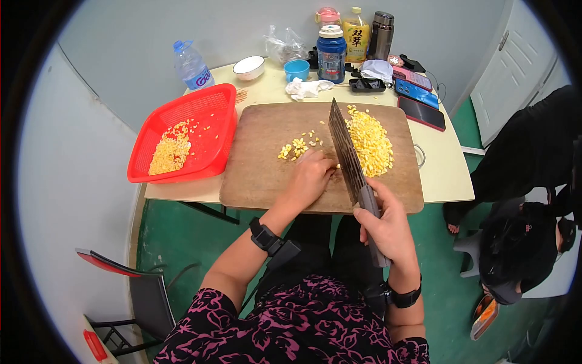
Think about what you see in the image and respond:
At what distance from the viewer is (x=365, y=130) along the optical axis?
393 millimetres

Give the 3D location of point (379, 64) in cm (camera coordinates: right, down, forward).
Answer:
(26.0, -40.3, 50.0)

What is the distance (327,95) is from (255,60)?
0.282 m

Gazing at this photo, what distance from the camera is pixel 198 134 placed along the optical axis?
485 mm

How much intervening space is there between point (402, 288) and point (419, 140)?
363mm

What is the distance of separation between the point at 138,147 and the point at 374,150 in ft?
2.250

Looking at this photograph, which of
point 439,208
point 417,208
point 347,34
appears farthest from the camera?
point 439,208

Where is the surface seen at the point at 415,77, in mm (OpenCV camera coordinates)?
(410, -388, 507)

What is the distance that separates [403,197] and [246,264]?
332 millimetres

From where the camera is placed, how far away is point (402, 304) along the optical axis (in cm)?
22.5

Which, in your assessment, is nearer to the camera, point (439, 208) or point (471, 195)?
point (471, 195)

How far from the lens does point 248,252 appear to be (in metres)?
0.291

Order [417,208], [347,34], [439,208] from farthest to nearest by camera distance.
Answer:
[439,208] → [347,34] → [417,208]

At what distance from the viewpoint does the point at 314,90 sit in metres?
0.493

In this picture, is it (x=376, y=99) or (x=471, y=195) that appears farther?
(x=376, y=99)

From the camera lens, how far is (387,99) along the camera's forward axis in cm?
48.6

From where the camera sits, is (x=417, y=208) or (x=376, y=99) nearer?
(x=417, y=208)

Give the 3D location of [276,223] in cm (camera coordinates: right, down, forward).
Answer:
(-4.5, 6.7, 30.9)

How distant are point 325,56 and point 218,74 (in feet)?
1.572

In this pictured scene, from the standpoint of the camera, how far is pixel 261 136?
43.2 centimetres

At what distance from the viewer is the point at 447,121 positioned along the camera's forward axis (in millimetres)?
434

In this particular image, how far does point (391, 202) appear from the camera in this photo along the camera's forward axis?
0.228 m

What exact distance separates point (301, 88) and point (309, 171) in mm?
310
